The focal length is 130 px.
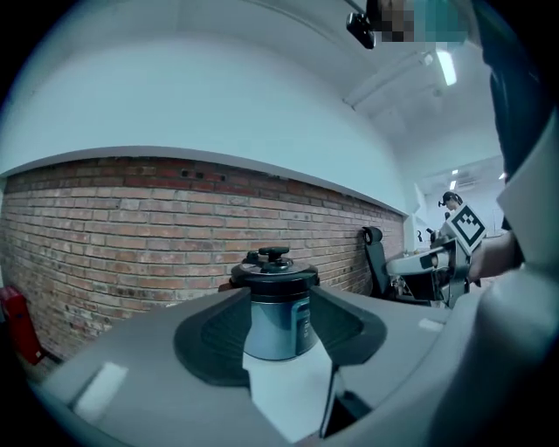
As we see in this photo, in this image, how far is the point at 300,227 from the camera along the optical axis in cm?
82.2

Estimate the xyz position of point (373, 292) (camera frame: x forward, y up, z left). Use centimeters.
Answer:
(92.7, -61.6, -83.1)

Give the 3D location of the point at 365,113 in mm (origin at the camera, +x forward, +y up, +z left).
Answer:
(1502, 1738, -1382)

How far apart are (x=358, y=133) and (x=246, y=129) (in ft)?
4.467

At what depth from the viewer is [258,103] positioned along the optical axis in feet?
2.078

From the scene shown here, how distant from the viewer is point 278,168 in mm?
669

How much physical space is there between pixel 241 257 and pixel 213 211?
0.262 metres

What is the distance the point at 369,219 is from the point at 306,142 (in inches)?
42.53

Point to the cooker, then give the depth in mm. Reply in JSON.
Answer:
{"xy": [275, 306], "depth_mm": 233}

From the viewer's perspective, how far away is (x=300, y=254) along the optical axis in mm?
799

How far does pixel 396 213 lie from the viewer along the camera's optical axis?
5.893 ft

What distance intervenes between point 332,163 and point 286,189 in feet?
1.284

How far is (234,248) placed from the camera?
626 millimetres

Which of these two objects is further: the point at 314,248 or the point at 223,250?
the point at 314,248

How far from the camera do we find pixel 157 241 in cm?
46.7

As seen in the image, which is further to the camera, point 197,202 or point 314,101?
point 314,101

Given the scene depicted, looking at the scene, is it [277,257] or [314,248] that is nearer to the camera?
[277,257]

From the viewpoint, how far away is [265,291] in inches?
9.47
